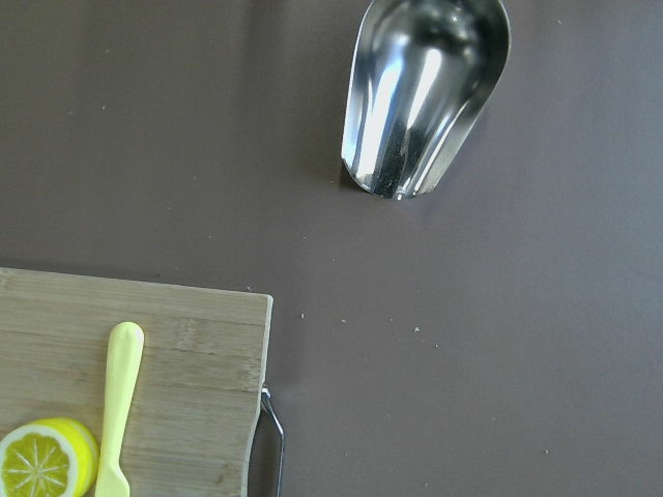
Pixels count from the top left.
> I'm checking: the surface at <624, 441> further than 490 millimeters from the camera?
No.
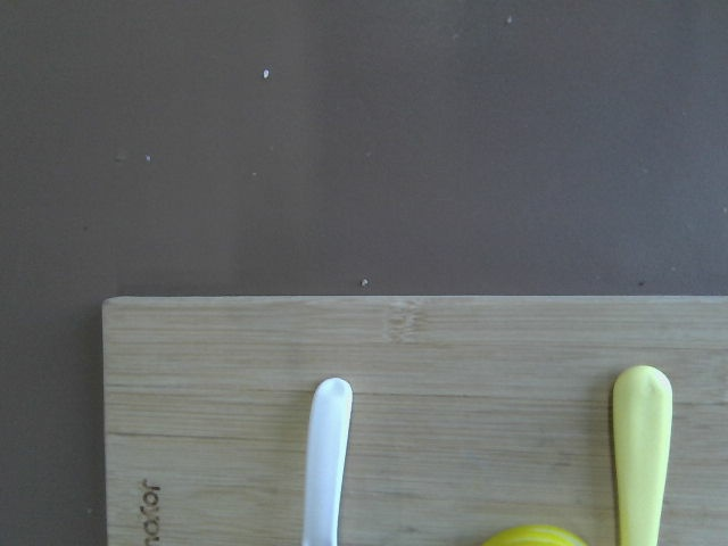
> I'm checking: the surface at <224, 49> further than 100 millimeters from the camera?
Yes.
